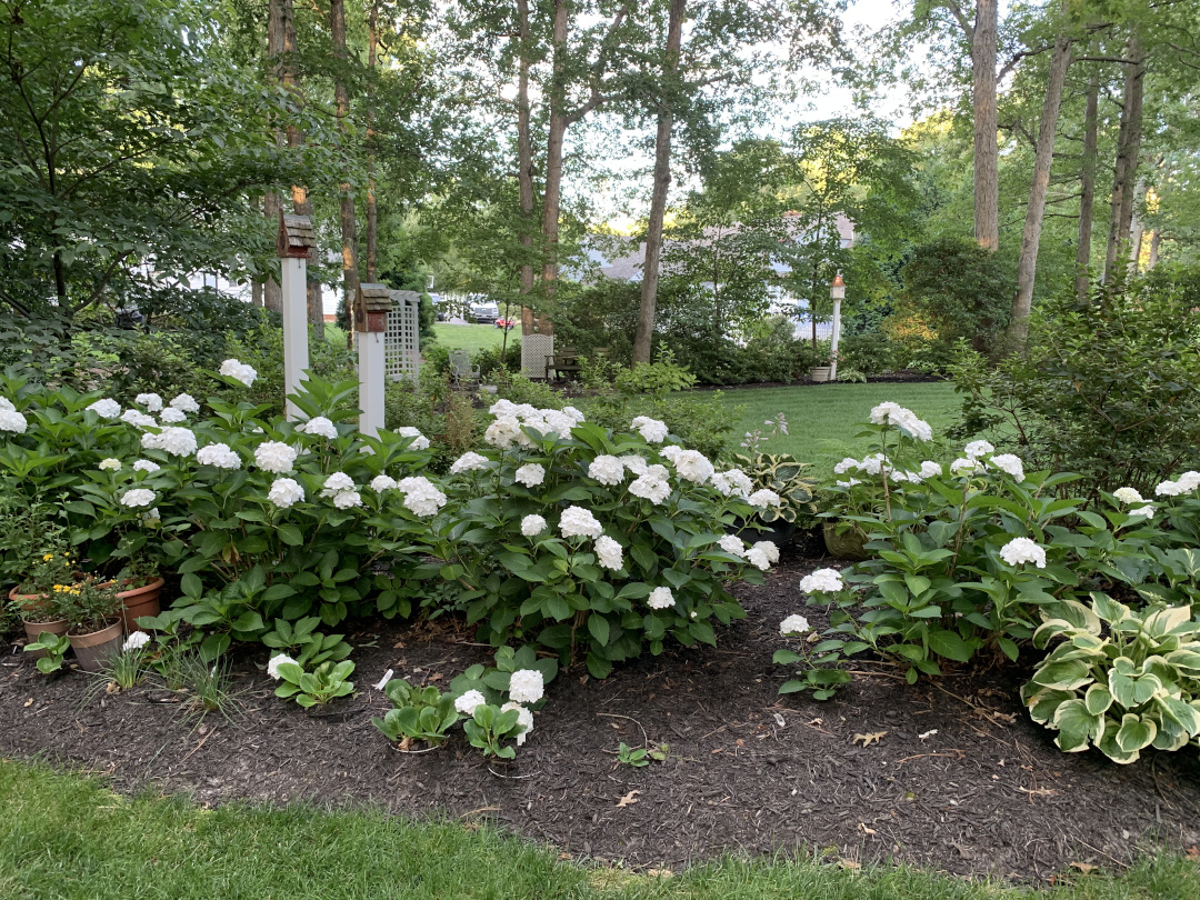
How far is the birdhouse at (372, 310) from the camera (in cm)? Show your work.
Edges: (372, 283), (372, 332)
Real span ≈ 26.4 cm
Apparent span = 332 − 283 = 49 px
Focal length ≈ 740 px
Distance from the camera = focal length × real span / apparent span = 740 × 26.4 / 49 = 398.7 cm
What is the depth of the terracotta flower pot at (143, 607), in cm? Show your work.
Edges: (118, 598), (164, 581)
Real span ≈ 17.8 cm
Apparent span = √((164 − 118)² + (598 − 581)²) = 49 px
Distance from the camera = focal length × real span / apparent span = 740 × 17.8 / 49 = 268.8 cm
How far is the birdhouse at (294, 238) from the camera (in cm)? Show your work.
Edges: (296, 214), (296, 257)
Real span ≈ 24.8 cm
Apparent span = 257 − 214 = 43 px
Distance from the camera = focal length × real span / apparent span = 740 × 24.8 / 43 = 426.8 cm
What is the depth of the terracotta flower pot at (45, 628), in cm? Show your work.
Edges: (24, 630), (67, 630)
Real span ≈ 15.0 cm
Apparent span = 67 − 24 = 43 px
Distance from the camera = focal length × real span / apparent span = 740 × 15.0 / 43 = 258.1 cm
